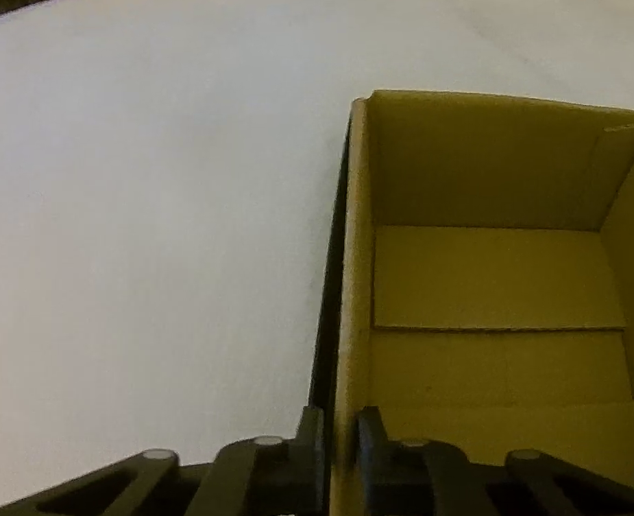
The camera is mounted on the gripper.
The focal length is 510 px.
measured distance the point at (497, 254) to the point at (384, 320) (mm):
76
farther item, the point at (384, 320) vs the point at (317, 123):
point at (317, 123)
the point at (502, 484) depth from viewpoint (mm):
83
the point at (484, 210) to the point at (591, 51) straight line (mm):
292
